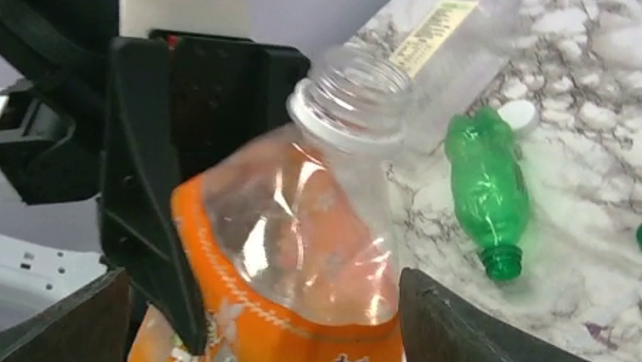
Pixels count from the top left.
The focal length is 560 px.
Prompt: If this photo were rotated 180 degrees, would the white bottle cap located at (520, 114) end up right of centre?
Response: No

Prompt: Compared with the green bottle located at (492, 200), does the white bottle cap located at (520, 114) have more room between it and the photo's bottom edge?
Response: Yes

